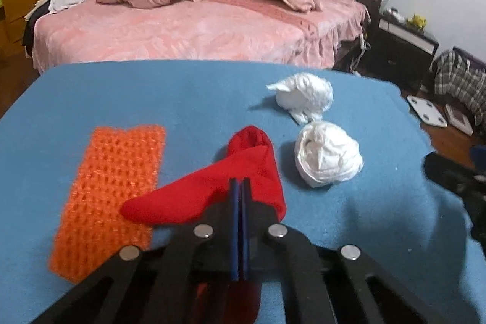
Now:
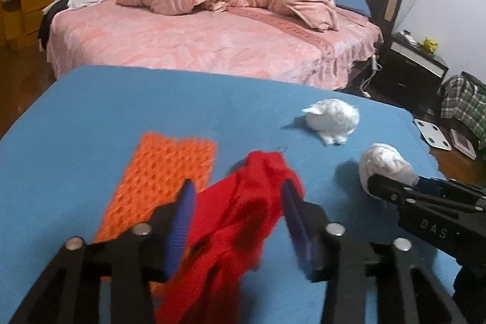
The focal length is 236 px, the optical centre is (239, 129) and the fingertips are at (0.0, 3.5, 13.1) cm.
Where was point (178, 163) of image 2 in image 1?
[128, 152]
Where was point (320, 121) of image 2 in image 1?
[290, 99]
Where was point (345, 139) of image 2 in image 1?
[320, 116]
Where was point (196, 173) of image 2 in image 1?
[145, 159]
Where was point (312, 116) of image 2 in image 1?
[281, 94]
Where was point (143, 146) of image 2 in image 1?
[94, 140]
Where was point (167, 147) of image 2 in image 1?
[117, 138]
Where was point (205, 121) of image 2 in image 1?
[165, 108]
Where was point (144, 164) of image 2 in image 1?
[96, 158]
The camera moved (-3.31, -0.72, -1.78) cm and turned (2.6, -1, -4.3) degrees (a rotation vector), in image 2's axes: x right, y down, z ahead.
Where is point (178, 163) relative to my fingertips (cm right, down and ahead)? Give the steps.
In image 1: (128, 152)
Lens distortion: too large to triangulate
Depth by eye ≈ 18.0 cm
Right of the camera = (x - centre x) * depth / focal length = (178 - 239) * 18.0 / 236 = -4.7 cm
Down from the camera = (y - centre y) * depth / focal length = (163 - 129) * 18.0 / 236 = 2.6 cm
From the fingertips = (right, down, depth) - fingertips = (-4.7, 2.6, 18.0) - (0.0, 3.5, 13.1) = (-4.7, -0.9, 4.9) cm
Between the fingers? no
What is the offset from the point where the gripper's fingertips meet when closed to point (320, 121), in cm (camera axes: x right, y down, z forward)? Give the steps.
In image 1: (290, 99)
Lens distortion: too large to triangulate
Depth by eye ≈ 24.5 cm
Right of the camera ≈ 8.8 cm
Down from the camera ≈ -0.8 cm
From the fingertips = (right, down, depth) - fingertips = (8.8, -0.8, 24.5) - (0.0, 3.5, 13.1) = (8.8, -4.3, 11.4) cm
Between the fingers? no
